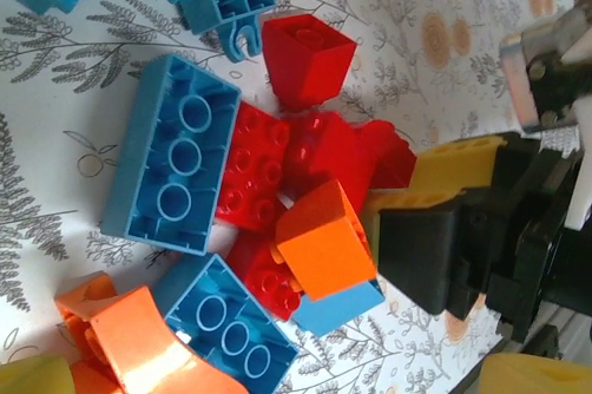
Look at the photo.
Prompt: Does the red brick at pixel (308,56) span more than 70 millimeters in width? Write 1 for yes and 0 for no.
Response: 0

Prompt: Imagine someone sliding the long blue brick at pixel (178,151) over to the red brick at pixel (308,56). Right or left, in the image?
Response: right

Prompt: Keeping the orange brick at pixel (155,382) where it is, which way must the red brick at pixel (308,56) be moved to reach it, right or left?
Response: left

Prompt: On screen, is the orange brick at pixel (155,382) positioned down or up compared with the long blue brick at pixel (178,151)?
Response: down

Prompt: Is a finger opening of 20 millimeters wide enough for the long blue brick at pixel (178,151)? Write 1 for yes and 0 for no.
Response: 0

Prompt: Which way, up or down in the image, would the orange brick at pixel (155,382) have to slide to end up at the red brick at pixel (308,56)?
Response: up

